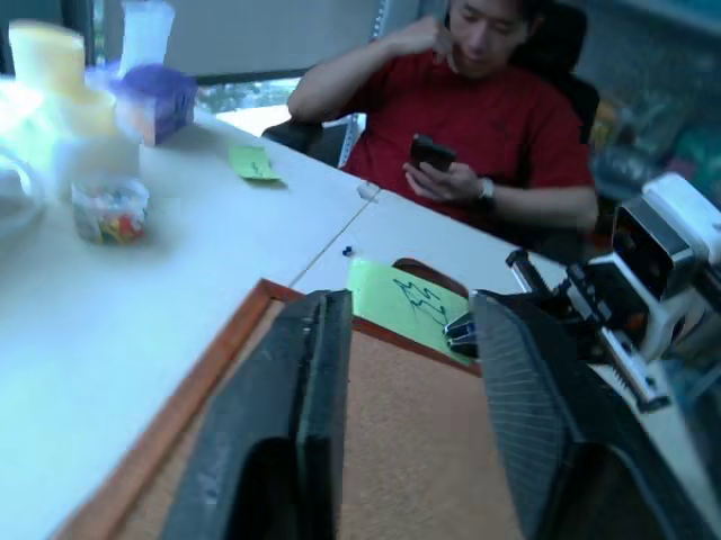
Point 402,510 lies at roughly 9.9 inches from the camera.
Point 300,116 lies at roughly 36.0 inches from the camera.
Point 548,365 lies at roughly 2.7 inches from the camera.
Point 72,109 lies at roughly 15.6 inches from the camera.
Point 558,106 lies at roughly 35.4 inches from the camera.
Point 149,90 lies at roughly 20.6 inches from the camera.
